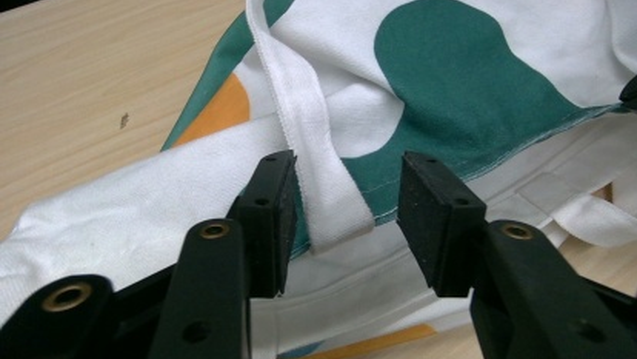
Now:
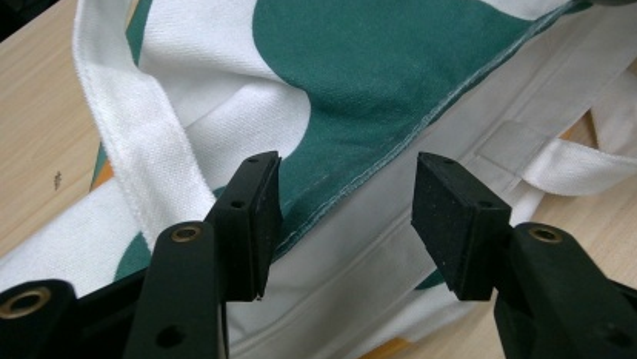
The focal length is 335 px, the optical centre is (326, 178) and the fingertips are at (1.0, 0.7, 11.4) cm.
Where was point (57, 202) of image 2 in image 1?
[121, 139]
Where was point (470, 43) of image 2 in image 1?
[529, 108]
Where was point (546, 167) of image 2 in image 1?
[576, 214]
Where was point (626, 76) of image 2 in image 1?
out of view
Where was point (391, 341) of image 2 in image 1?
[418, 326]
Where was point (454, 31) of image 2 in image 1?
[520, 94]
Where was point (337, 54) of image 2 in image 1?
[435, 84]
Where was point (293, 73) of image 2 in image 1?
[403, 87]
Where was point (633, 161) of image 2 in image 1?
out of view
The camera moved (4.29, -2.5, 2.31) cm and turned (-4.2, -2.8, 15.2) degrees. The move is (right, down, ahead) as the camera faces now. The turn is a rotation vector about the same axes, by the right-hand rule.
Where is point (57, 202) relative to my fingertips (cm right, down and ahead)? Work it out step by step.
Match in image 1: (121, 139)
Lens distortion: small
Corrected for the turn = (121, 139) rotated by (4.2, 2.8, -15.2) degrees = (136, 168)
Disparity in x = 136 − 57 = 79 px
Pixels from centre = 136 − 326 = -190 px
Depth = (focal length × move right − pixels from centre × move ahead) / disparity = (335 × 4.29 − (-190) × 2.31) / 79 = (1437.15 − (-438.9)) / 79 = 1876.05 / 79 = 23.7 cm
Right of the camera ≈ -19.2 cm
Down from the camera ≈ 1.7 cm
From the fingertips = (right, down, depth) − fingertips = (-19.2, 1.7, 23.7) − (1.0, 0.7, 11.4) = (-20.2, 1.0, 12.3) cm
If I closed now, would that point be between the fingertips? no
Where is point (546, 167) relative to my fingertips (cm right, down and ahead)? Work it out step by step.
Match in image 1: (576, 214)
Lens distortion: small
Corrected for the turn = (576, 214) rotated by (4.2, 2.8, -15.2) degrees = (600, 119)
Disparity in x = 600 − 546 = 54 px
Pixels from centre = 600 − 326 = 274 px
Depth = (focal length × move right − pixels from centre × move ahead) / disparity = (335 × 4.29 − 274 × 2.31) / 54 = (1437.15 − 632.94) / 54 = 804.21 / 54 = 14.9 cm
Right of the camera = (x − centre x) × depth / focal length = (546 − 326) × 14.9 / 335 = 9.8 cm
Down from the camera = (y − centre y) × depth / focal length = (167 − 178) × 14.9 / 335 = -0.5 cm
From the fingertips = (right, down, depth) − fingertips = (9.8, -0.5, 14.9) − (1.0, 0.7, 11.4) = (8.8, -1.2, 3.5) cm
If I closed now, would that point be between the fingertips? no
